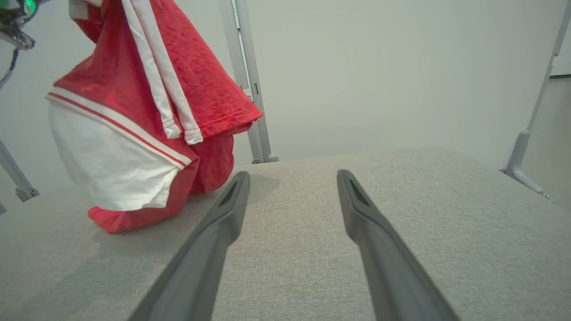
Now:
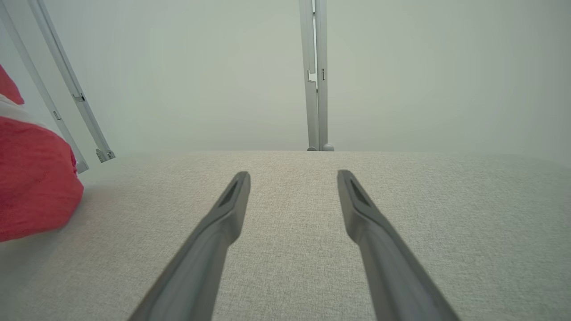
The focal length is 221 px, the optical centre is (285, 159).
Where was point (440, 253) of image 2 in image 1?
[350, 245]
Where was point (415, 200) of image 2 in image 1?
[333, 200]
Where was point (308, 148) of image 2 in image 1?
[252, 160]
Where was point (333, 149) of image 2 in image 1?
[276, 159]
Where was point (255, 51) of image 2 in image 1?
hidden
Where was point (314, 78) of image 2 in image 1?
[248, 93]
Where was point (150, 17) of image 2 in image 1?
[65, 40]
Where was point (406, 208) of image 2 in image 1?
[325, 208]
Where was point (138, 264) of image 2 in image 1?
[56, 311]
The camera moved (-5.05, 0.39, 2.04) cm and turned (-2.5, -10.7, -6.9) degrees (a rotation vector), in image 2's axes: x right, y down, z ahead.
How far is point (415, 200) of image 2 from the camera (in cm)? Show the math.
Match in image 1: (333, 200)
Lens distortion: small
Corrected for the turn = (333, 200) rotated by (2.5, 10.7, 6.9) degrees = (373, 200)
Parallax in x = 373 − 415 = -42 px
Pixels from centre = 373 − 285 = 88 px
Depth = (focal length × move right − pixels from centre × move ahead) / parallax = (221 × (-5.05) − 88 × 2.04) / (-42) = (-1116.05 − 179.52) / (-42) = -1295.57 / (-42) = 30.8 cm
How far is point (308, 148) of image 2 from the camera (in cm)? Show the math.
Match in image 1: (252, 160)
Lens distortion: small
Corrected for the turn = (252, 160) rotated by (2.5, 10.7, 6.9) degrees = (294, 149)
Parallax in x = 294 − 308 = -14 px
Pixels from centre = 294 − 285 = 9 px
Depth = (focal length × move right − pixels from centre × move ahead) / parallax = (221 × (-5.05) − 9 × 2.04) / (-14) = (-1116.05 − 18.36) / (-14) = -1134.41 / (-14) = 81.0 cm
